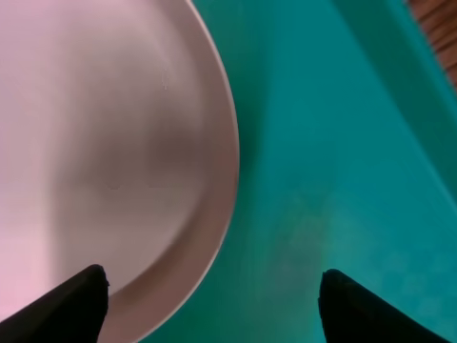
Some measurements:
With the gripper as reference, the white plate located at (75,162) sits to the left.
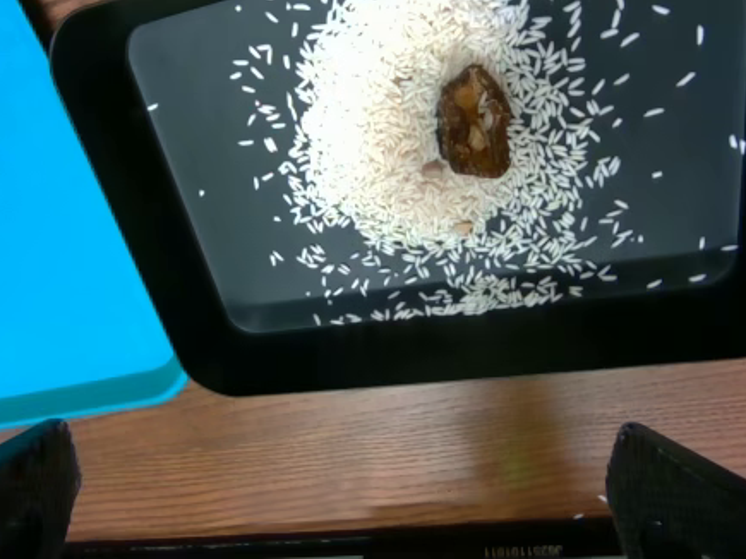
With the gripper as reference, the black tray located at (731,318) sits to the right.
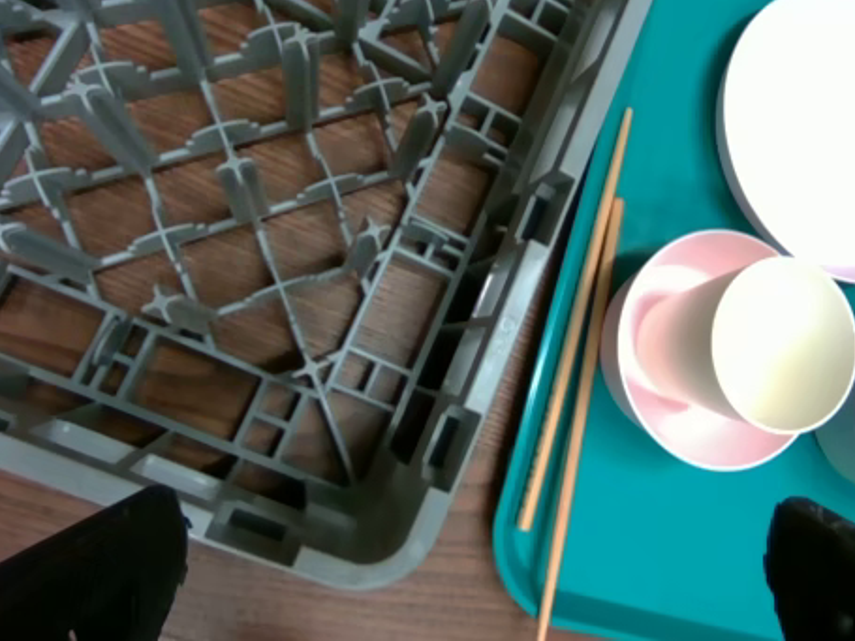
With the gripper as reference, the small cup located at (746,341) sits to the right.
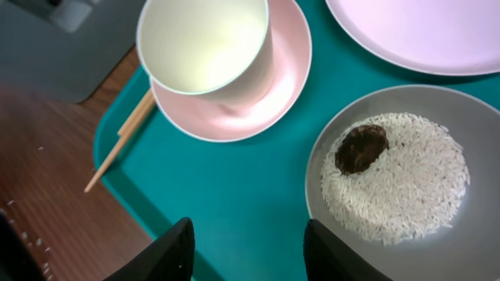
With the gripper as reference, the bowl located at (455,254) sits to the right.
